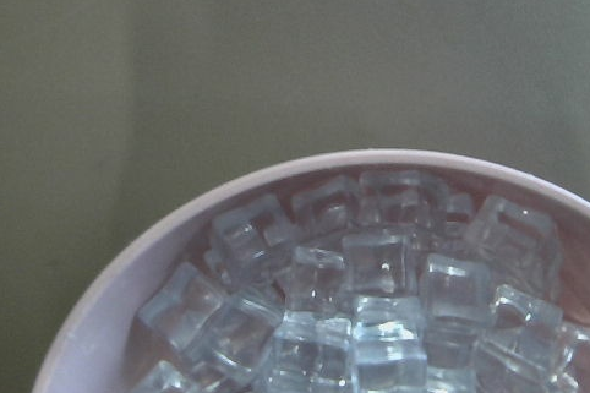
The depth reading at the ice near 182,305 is 200 mm.
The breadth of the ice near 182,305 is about 25 mm.
